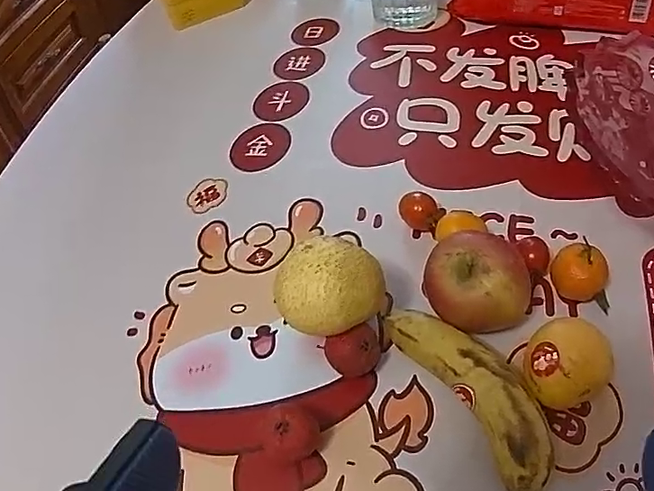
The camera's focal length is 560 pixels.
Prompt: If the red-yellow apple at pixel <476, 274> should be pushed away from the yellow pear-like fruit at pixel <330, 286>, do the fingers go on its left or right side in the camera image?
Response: Left.

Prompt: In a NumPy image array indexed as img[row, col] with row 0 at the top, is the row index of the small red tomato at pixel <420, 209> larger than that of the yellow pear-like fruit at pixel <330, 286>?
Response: No.

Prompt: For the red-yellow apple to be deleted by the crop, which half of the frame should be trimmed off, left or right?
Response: Right.

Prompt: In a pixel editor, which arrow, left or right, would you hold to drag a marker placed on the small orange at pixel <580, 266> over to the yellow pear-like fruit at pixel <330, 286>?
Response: Left.

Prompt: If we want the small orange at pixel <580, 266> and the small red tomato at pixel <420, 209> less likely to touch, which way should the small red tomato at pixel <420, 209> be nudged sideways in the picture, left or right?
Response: Left.

